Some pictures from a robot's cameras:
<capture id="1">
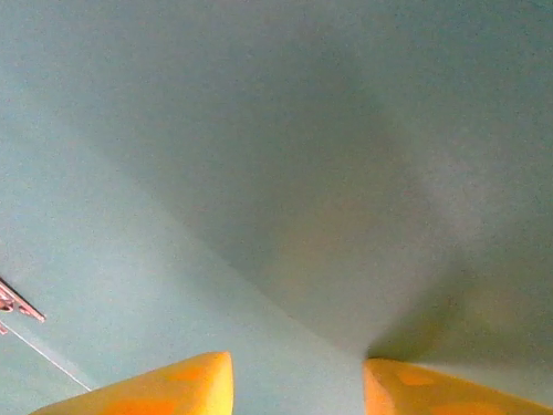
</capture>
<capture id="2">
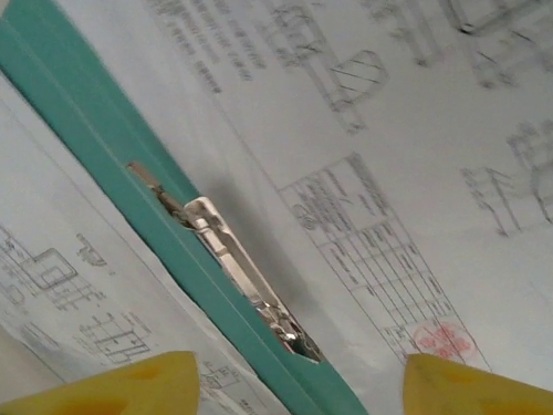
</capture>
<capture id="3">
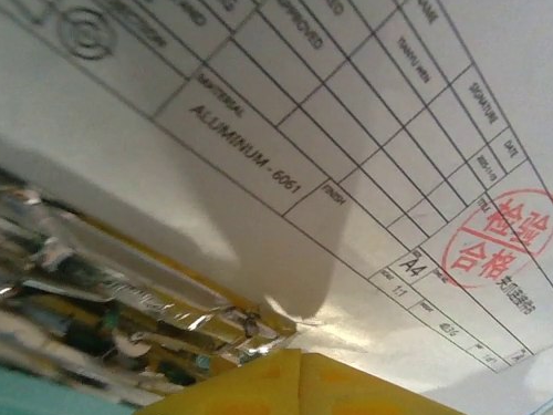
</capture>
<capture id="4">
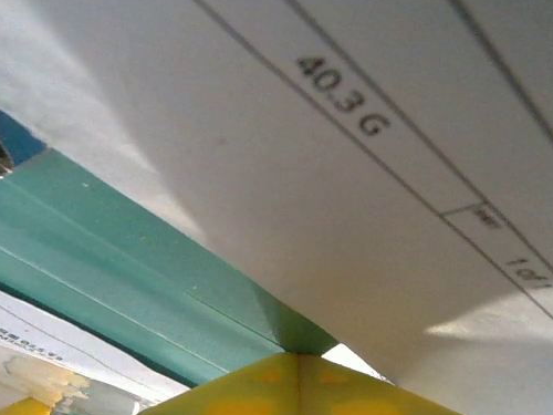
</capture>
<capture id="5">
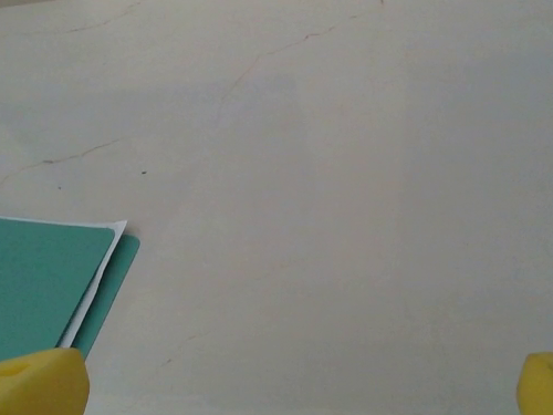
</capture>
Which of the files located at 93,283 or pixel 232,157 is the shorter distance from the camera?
Closer: the files located at 93,283
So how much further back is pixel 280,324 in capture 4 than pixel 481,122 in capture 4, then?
Approximately 41 mm.
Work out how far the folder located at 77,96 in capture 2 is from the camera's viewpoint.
Estimated at 178 mm.
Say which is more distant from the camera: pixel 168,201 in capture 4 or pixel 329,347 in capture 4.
It would be pixel 329,347 in capture 4.
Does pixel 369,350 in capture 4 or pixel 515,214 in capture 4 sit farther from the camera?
Pixel 369,350 in capture 4 is deeper.
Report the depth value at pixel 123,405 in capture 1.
Close to 71 mm.
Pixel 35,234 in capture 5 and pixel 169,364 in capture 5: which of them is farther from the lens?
Pixel 35,234 in capture 5 is farther.
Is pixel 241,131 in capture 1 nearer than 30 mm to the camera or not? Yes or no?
No
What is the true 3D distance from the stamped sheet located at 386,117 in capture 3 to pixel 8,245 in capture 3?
Around 62 mm.
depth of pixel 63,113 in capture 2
Roughly 187 mm from the viewpoint.
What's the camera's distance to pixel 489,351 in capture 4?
Depth: 68 mm.
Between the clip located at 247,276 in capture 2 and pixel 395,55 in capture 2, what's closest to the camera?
Pixel 395,55 in capture 2, it seems.
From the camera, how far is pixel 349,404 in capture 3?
Its depth is about 69 mm.
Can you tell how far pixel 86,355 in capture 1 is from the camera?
I'd estimate 191 mm.
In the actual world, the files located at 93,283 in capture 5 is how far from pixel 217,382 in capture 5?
Roughly 78 mm.
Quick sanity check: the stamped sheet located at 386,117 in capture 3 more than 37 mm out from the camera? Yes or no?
Yes
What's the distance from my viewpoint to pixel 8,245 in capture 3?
68 mm or so.
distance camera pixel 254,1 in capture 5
356 mm, roughly.
